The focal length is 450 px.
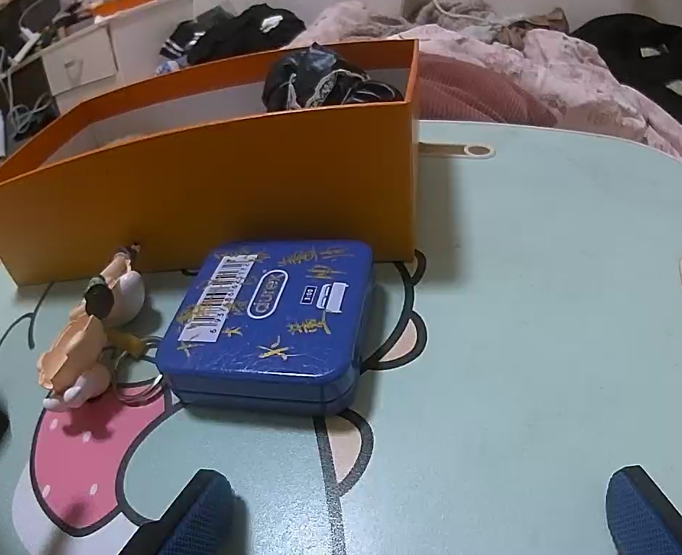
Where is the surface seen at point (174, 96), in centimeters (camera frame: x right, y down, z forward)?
(-11.3, -12.2, 26.5)

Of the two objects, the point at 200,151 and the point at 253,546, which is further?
the point at 200,151

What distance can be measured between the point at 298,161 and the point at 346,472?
103 mm

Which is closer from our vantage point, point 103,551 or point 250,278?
point 103,551

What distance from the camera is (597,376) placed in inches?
4.88

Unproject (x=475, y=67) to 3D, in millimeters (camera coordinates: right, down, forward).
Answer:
(122, -212, 391)

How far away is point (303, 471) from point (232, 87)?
0.759 ft

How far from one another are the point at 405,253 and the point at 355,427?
77 mm

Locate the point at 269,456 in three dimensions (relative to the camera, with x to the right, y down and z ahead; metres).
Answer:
(-0.022, 0.051, 0.120)

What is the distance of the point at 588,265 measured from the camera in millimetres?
165

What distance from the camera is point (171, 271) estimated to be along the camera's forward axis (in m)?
0.198

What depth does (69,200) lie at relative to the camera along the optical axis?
0.175 metres

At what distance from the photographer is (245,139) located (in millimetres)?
149

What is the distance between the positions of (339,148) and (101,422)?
0.416ft

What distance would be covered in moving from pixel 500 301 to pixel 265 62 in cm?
19.8

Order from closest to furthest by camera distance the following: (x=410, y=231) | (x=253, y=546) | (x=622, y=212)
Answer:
(x=253, y=546) → (x=410, y=231) → (x=622, y=212)

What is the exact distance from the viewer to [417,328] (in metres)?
0.151

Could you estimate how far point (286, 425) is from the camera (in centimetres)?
12.8

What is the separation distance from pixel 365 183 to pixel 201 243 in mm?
75

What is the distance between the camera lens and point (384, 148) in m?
0.147

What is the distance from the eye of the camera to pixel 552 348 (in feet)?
0.443

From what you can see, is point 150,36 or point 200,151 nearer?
point 200,151

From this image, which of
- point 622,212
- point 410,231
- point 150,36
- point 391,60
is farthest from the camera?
point 150,36
